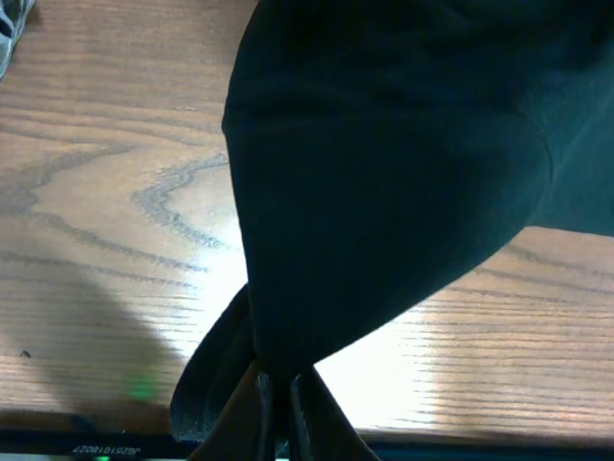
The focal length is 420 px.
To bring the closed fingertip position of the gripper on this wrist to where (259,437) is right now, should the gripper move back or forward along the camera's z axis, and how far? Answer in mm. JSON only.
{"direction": "back", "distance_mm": 35}

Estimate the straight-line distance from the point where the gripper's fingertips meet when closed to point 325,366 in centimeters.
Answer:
20.3

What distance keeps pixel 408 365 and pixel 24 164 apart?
285 millimetres

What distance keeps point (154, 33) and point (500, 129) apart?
20.7 cm

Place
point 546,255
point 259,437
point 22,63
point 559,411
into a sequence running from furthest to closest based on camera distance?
point 559,411, point 546,255, point 22,63, point 259,437

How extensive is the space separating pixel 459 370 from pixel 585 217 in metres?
0.128

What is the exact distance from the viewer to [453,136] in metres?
0.237

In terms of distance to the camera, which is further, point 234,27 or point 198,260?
point 198,260

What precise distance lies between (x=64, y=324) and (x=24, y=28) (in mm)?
188

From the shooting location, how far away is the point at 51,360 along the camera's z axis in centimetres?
28.0

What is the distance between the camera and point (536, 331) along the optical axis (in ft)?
0.947

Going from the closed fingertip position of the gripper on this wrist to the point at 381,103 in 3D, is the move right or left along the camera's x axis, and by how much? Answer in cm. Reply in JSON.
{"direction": "right", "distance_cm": 4.9}

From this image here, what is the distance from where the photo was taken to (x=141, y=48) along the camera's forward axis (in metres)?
0.239

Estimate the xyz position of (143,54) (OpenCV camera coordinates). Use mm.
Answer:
(-97, -105, 240)

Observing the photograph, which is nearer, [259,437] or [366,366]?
[259,437]

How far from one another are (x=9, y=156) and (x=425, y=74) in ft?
0.849

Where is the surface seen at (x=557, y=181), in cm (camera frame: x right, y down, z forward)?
(14.9, -2.9, 25.5)

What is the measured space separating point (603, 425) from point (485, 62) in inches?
10.50

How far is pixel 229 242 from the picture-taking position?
0.876 ft

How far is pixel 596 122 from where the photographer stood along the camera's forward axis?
254 millimetres

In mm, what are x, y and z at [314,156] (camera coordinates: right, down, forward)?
(4, -40, 229)

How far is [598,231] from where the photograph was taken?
0.897 feet

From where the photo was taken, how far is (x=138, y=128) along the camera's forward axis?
0.249 meters

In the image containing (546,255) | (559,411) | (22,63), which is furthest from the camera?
(559,411)

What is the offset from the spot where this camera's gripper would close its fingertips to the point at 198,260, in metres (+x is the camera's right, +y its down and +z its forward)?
(-0.064, -0.014, 0.174)

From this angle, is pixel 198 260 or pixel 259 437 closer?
pixel 259 437

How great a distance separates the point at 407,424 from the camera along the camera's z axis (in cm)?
30.0
